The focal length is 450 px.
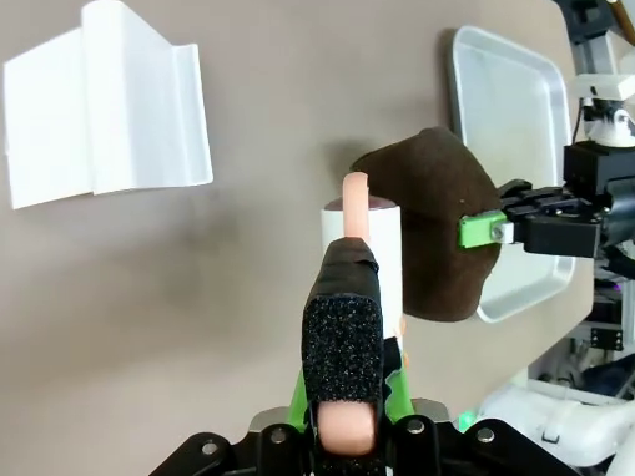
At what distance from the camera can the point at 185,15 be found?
0.316m

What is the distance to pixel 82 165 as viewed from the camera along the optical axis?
0.765 feet

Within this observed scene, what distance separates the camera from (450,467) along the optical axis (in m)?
0.099

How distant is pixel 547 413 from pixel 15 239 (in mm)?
807

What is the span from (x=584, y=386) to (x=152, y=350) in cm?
228.3

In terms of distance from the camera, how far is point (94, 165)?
8.54 inches

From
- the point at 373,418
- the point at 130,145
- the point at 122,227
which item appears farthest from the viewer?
the point at 122,227

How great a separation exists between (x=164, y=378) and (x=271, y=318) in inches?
4.01

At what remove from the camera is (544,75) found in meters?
0.622

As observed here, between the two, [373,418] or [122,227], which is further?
[122,227]

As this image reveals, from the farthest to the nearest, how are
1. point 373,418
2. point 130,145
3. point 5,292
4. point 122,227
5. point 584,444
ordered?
point 584,444 > point 122,227 > point 5,292 > point 130,145 > point 373,418

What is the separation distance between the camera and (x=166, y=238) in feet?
1.048

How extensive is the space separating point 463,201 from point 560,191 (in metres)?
0.117

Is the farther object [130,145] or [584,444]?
[584,444]

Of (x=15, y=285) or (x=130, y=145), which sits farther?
(x=15, y=285)

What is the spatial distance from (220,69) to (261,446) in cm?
30.8

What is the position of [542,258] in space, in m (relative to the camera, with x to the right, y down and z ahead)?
(0.341, 0.032, 0.633)

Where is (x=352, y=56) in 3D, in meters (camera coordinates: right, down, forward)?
(0.034, -0.174, 0.411)

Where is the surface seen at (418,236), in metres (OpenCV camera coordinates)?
(0.079, -0.001, 0.348)

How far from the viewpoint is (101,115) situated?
21.1 cm

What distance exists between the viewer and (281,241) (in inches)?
14.77

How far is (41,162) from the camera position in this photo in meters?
0.241

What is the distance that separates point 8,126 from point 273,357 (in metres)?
0.275
